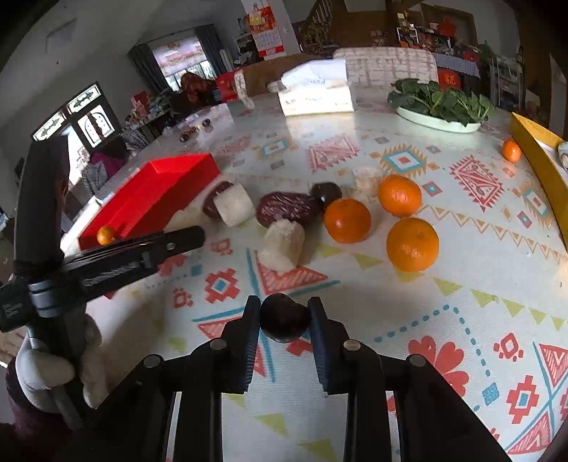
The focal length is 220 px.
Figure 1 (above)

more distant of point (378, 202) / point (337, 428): point (378, 202)
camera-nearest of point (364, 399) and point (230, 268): point (364, 399)
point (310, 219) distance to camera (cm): 17
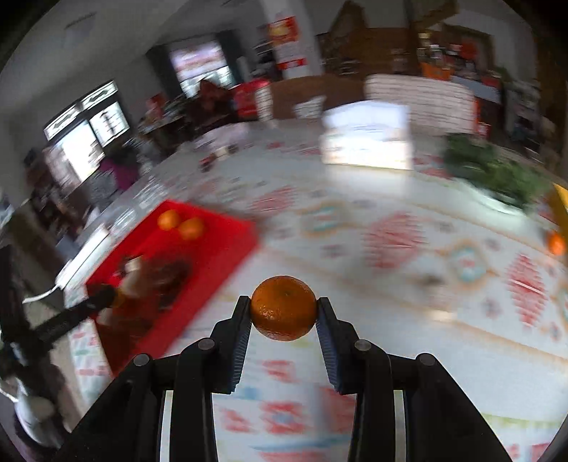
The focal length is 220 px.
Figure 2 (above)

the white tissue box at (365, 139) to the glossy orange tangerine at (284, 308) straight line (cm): 31
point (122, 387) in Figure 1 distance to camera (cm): 4
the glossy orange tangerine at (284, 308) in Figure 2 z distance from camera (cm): 10
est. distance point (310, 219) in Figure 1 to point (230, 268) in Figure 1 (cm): 8
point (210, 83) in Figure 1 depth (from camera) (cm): 300
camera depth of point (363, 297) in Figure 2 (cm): 19
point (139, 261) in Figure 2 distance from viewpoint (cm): 27
